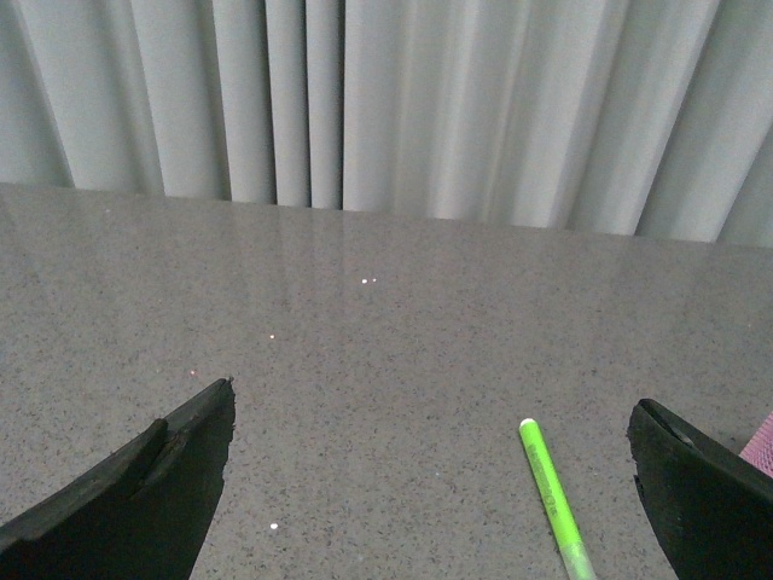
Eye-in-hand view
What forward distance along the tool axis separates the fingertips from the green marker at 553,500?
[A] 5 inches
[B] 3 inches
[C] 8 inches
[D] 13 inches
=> [A]
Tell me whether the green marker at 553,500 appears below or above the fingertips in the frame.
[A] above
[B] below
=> [B]
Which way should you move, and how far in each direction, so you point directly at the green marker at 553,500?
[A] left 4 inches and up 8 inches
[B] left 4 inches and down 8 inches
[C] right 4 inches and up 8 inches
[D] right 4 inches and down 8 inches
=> [D]
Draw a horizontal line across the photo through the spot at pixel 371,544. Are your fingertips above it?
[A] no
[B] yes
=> [B]
